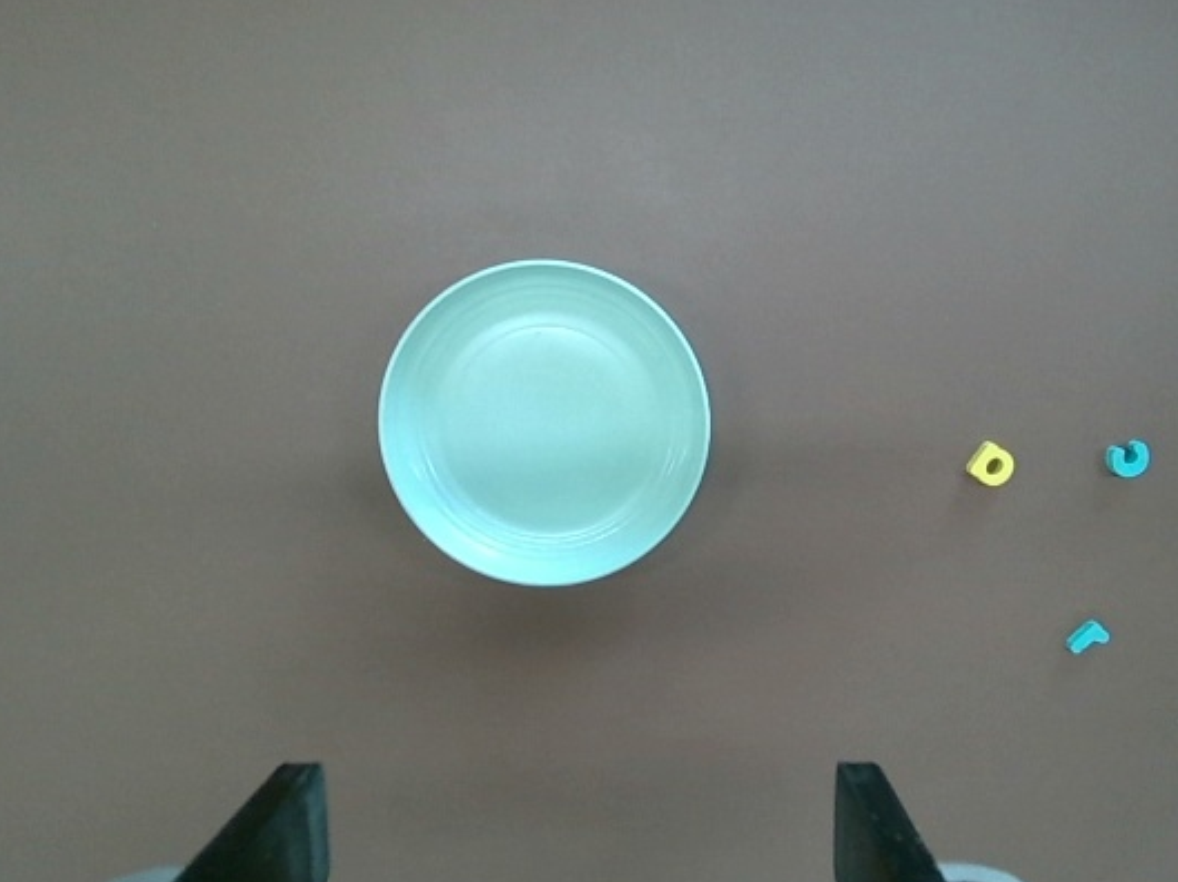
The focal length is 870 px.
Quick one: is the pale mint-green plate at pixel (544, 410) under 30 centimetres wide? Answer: Yes
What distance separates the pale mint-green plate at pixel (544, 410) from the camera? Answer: 53.4 centimetres
